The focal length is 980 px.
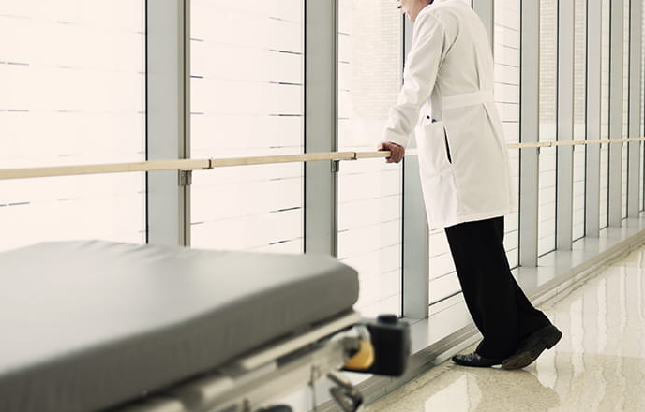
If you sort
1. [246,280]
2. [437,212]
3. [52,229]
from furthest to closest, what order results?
[437,212]
[52,229]
[246,280]

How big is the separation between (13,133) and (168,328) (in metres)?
1.39

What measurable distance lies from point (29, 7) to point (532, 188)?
4632mm

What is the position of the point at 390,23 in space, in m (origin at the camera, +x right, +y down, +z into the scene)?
(0.31, -0.84, 4.53)

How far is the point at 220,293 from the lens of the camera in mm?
1390

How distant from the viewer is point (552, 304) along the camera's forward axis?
5706 millimetres

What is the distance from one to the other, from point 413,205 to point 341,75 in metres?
0.83

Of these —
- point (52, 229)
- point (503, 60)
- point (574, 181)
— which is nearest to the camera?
point (52, 229)

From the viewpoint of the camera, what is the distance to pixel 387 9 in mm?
4517

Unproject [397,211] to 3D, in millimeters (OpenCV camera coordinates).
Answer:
(349, 24, 4610)

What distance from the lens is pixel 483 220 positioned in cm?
383

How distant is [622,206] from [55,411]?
9.97 metres

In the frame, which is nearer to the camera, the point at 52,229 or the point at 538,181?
the point at 52,229

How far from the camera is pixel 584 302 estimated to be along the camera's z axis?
575 cm

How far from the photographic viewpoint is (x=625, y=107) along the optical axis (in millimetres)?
10290

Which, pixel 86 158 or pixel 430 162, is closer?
pixel 86 158

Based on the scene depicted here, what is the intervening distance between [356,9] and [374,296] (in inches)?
49.1

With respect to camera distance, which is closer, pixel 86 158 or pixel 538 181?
pixel 86 158

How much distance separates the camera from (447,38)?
12.3 feet

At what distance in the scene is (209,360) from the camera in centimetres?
128

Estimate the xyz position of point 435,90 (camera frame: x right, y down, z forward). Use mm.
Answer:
(442, -454, 3852)

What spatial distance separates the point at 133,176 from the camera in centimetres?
284

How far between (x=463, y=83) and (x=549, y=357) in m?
1.34
